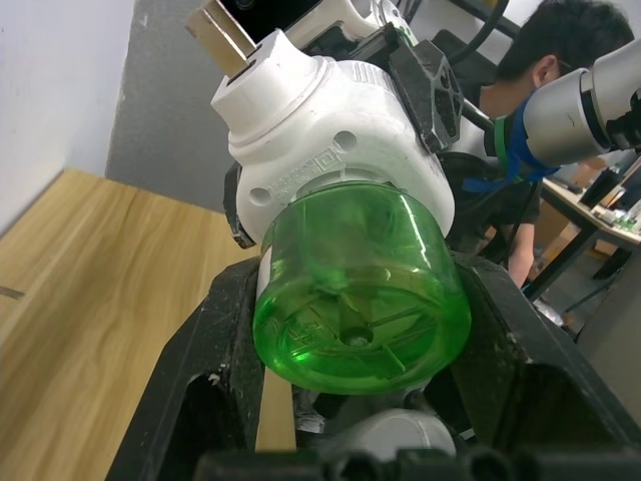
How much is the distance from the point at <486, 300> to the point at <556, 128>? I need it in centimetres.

26 cm.

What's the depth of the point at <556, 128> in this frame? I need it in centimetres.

27 cm.

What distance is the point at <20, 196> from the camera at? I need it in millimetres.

398 mm.

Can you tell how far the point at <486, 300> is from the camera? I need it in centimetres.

7 cm.

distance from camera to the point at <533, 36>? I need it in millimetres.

854 mm.

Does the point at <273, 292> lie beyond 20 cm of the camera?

Nope.

